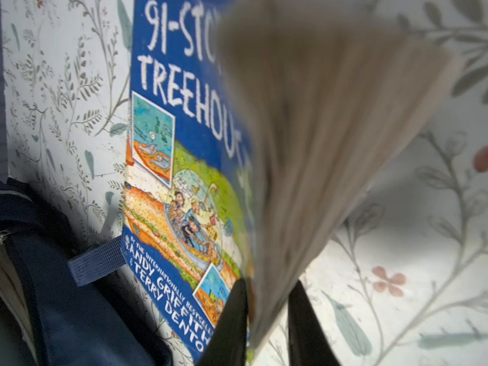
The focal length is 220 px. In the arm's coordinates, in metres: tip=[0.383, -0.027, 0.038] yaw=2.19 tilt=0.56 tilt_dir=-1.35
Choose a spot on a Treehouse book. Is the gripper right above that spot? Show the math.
Treehouse book: pixel (183, 165)
Going straight down, the gripper lands at: (274, 294)
Error right in the picture ≈ -0.054 m
Error up in the picture ≈ 0.046 m
Picture right, in the arm's axes = (cos(yaw), sin(yaw)) = (cos(2.19), sin(2.19)) = (-0.580, 0.814)
Picture up, in the arm's axes = (-sin(yaw), cos(yaw)) = (-0.814, -0.580)
Move = error right × picture right + error up × picture up = -0.054 × (-0.580, 0.814) + 0.046 × (-0.814, -0.580) = (-0.006, -0.071) m
Target = tip + move = (0.383, -0.027) + (-0.006, -0.071) = (0.377, -0.098) m
Distance to move = √((-0.006)² + (-0.071)²) = 0.071 m
Lined up (within 0.02 m)? 0.071 ≥ 0.02, so no
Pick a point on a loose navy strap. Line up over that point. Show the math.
Loose navy strap: pixel (96, 260)
Going straight down, the gripper lands at: (274, 294)
Error right in the picture ≈ -0.196 m
Error up in the picture ≈ -0.060 m (measured in the arm's xy plane; from this camera angle, the point appears above the landing spot)
Picture right, in the arm's axes = (cos(yaw), sin(yaw)) = (cos(2.19), sin(2.19)) = (-0.580, 0.814)
Picture up, in the arm's axes = (-sin(yaw), cos(yaw)) = (-0.814, -0.580)
Move = error right × picture right + error up × picture up = -0.196 × (-0.580, 0.814) + (-0.060) × (-0.814, -0.580) = (0.163, -0.125) m
Target = tip + move = (0.383, -0.027) + (0.163, -0.125) = (0.546, -0.152) m
Distance to move = √(0.163² + (-0.125)²) = 0.205 m
Lined up already (within 0.02 m)? 0.205 ≥ 0.02, so no
